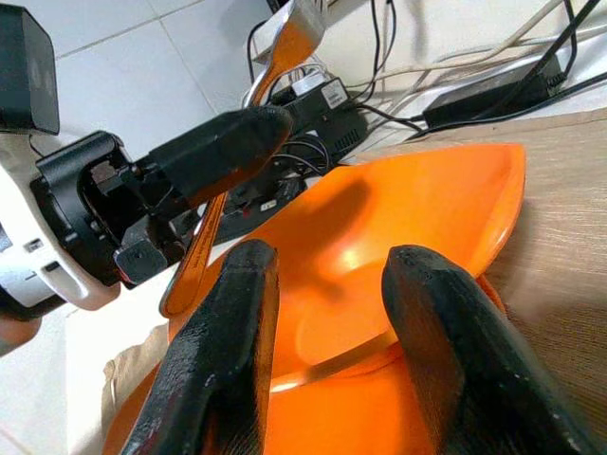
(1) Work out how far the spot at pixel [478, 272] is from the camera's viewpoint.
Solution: The spot at pixel [478, 272] sits about 121 millimetres away.
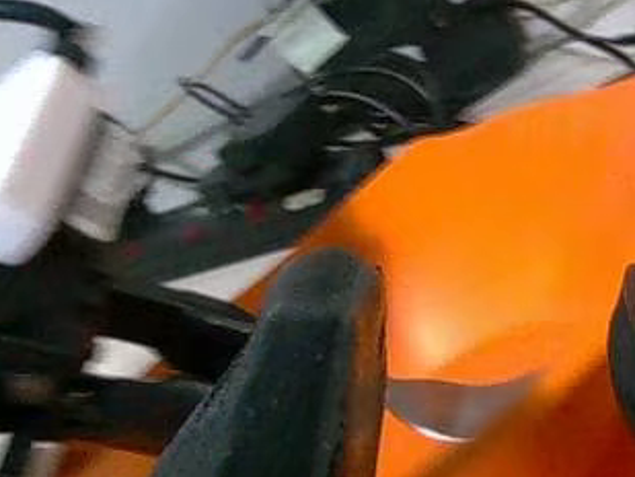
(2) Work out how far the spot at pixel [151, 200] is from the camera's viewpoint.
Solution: The spot at pixel [151, 200] sits about 726 millimetres away.
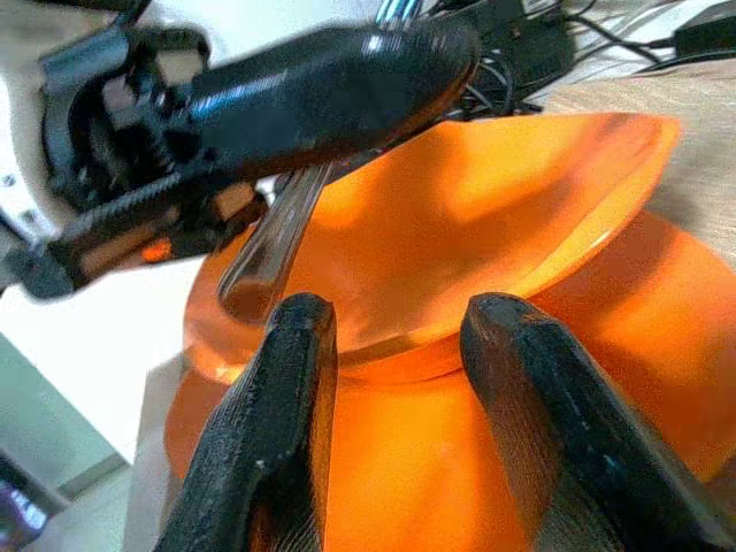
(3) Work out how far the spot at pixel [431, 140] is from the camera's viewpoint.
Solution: The spot at pixel [431, 140] sits about 242 millimetres away.
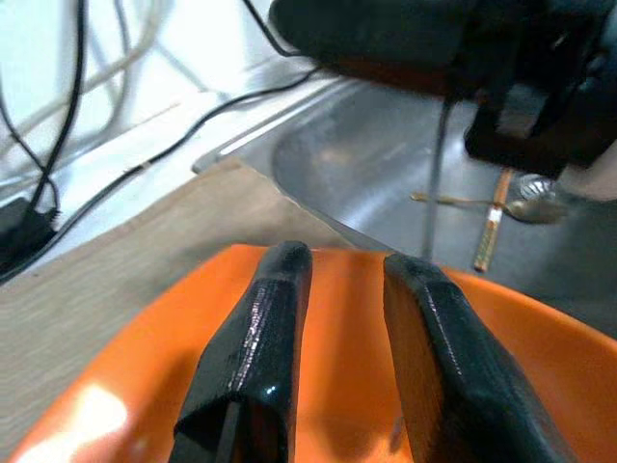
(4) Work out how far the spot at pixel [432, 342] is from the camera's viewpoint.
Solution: The spot at pixel [432, 342] sits about 65 millimetres away.
